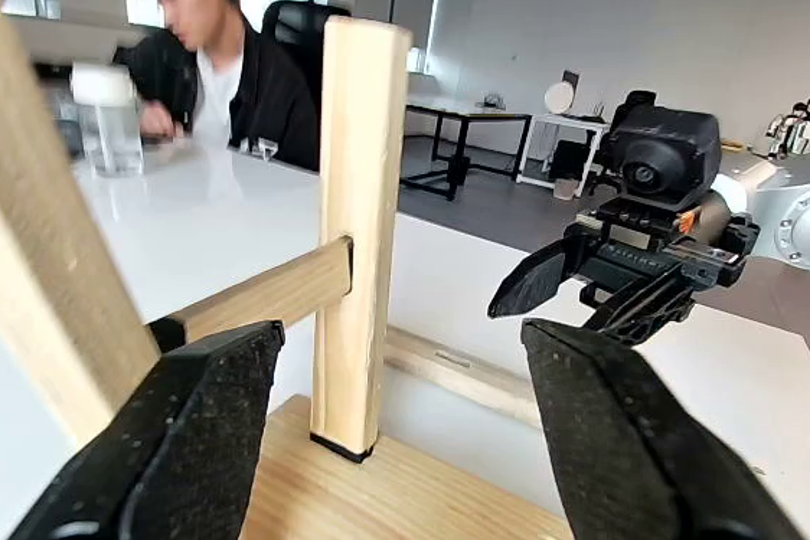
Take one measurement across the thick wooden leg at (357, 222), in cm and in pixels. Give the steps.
Real size ≈ 19.7 cm
Endpoints: (346, 455), (368, 22)
Size in the image = √((368 − 346)² + (455 − 22)²) = 434 px
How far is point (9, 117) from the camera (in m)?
0.074
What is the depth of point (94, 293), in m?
0.092
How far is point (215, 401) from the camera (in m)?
0.067
